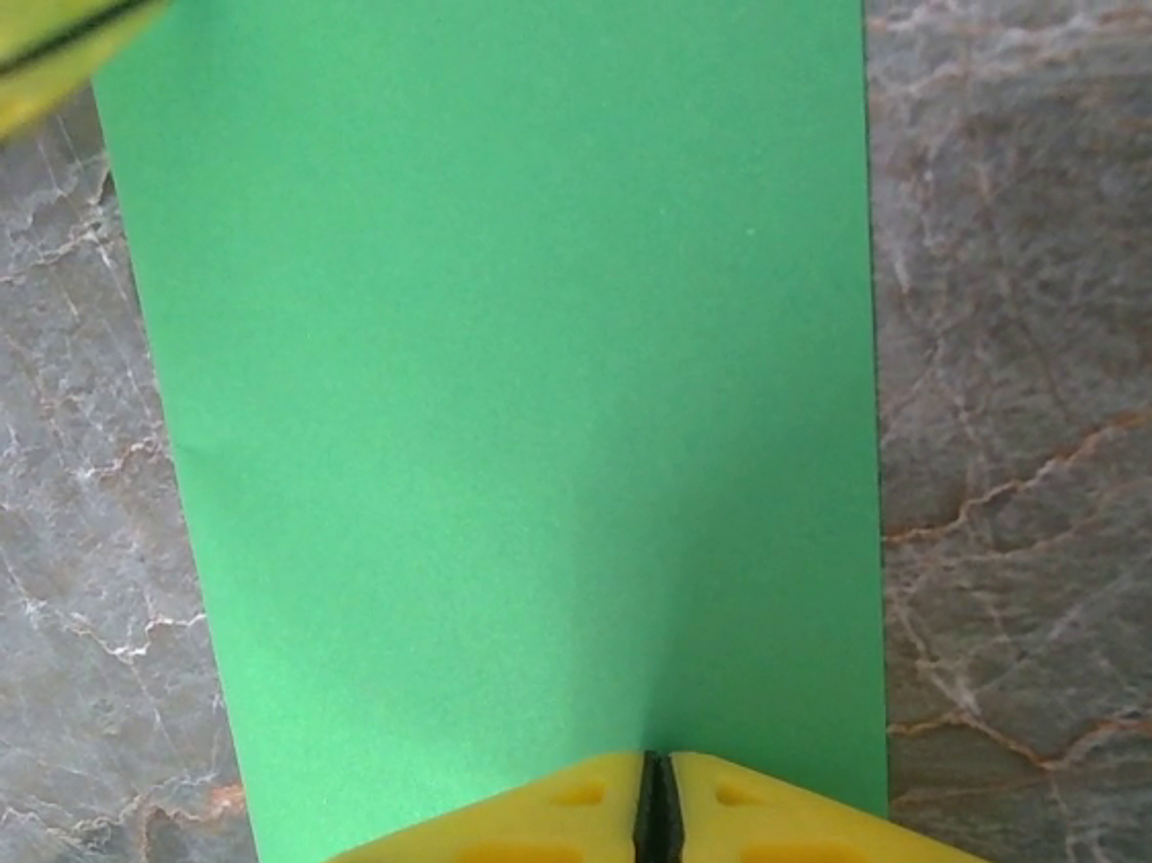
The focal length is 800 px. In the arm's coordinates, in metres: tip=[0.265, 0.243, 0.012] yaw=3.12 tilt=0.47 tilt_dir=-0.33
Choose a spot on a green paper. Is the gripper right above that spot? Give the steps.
Green paper: at (503, 277)
Going straight down, the gripper lands at: (667, 786)
Offset right in the image ≈ -0.018 m
Offset up in the image ≈ 0.058 m
Image right, in the arm's axes = (cos(yaw), sin(yaw)) = (cos(3.12), sin(3.12)) = (-1.000, 0.022)
Image up, in the arm's axes = (-sin(yaw), cos(yaw)) = (-0.022, -1.000)
Move = offset right · image right + offset up · image up = -0.018 · (-1.000, 0.022) + 0.058 · (-0.022, -1.000) = (0.017, -0.058) m
Goal = tip + move = (0.265, 0.243) + (0.017, -0.058) = (0.282, 0.185) m
Length of the move = √(0.017² + (-0.058)²) = 0.060 m
Lined up (within 0.02 m)? 0.060 ≥ 0.02, so no
